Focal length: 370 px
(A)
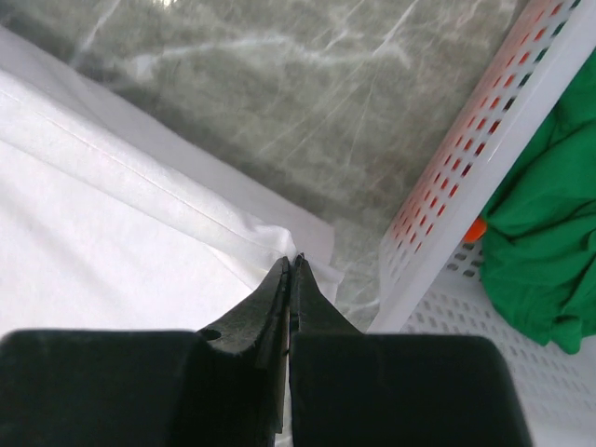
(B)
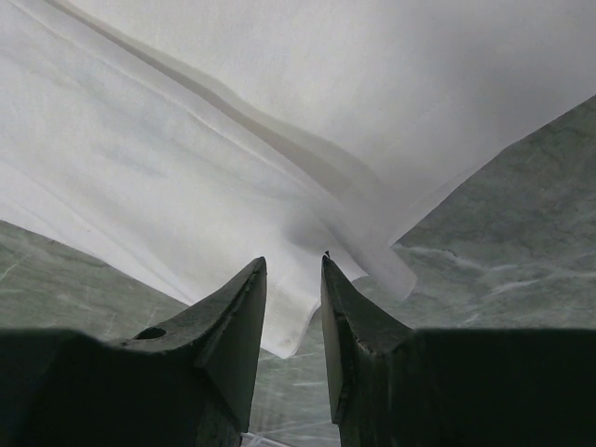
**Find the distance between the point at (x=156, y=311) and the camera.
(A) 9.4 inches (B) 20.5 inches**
(A) 9.4 inches

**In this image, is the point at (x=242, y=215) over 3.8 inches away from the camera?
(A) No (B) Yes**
(B) Yes

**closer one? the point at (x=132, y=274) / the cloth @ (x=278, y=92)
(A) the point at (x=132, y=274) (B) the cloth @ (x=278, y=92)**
(B) the cloth @ (x=278, y=92)

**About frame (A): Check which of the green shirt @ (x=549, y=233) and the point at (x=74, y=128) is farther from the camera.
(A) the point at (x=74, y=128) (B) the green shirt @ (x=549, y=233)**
(B) the green shirt @ (x=549, y=233)

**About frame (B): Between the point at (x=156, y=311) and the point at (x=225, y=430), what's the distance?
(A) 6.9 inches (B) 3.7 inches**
(A) 6.9 inches

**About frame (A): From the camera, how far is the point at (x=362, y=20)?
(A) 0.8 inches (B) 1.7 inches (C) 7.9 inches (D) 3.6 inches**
(C) 7.9 inches

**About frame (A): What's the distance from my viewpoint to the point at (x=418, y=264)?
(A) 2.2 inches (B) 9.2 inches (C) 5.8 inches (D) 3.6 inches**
(C) 5.8 inches

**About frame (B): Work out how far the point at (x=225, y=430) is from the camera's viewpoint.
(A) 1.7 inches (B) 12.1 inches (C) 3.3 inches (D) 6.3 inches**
(C) 3.3 inches

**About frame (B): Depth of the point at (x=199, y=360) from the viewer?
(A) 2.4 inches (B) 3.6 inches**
(A) 2.4 inches

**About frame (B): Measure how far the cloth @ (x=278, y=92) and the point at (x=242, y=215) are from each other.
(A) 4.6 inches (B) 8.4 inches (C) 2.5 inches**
(C) 2.5 inches

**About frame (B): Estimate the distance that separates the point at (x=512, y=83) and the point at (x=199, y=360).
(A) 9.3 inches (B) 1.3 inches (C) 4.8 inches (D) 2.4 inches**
(C) 4.8 inches

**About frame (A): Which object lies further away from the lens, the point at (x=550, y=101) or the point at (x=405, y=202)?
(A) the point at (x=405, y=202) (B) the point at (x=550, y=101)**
(A) the point at (x=405, y=202)

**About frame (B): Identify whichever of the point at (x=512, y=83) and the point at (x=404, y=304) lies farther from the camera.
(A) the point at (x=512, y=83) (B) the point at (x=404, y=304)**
(B) the point at (x=404, y=304)

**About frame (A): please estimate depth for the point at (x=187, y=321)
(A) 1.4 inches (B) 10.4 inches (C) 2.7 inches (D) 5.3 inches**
(B) 10.4 inches

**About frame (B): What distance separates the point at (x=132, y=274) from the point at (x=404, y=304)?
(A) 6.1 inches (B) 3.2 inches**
(A) 6.1 inches

